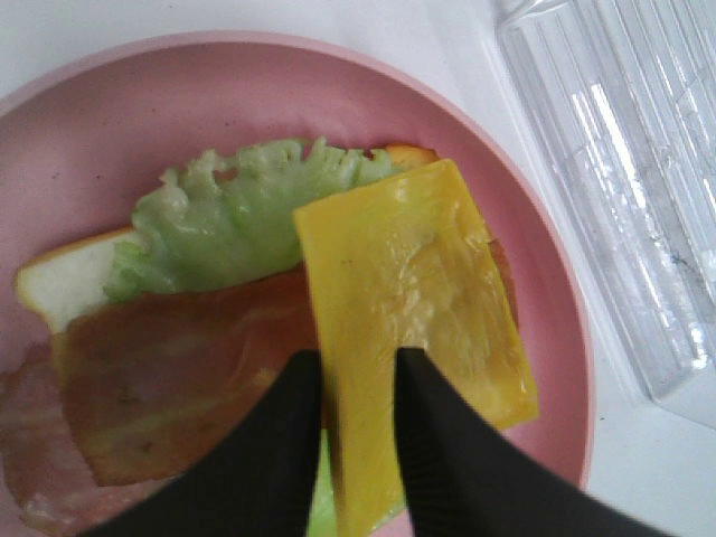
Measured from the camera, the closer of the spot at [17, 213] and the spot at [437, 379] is the spot at [437, 379].
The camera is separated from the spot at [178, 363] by 139 millimeters.
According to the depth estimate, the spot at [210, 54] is 153 millimeters from the camera.
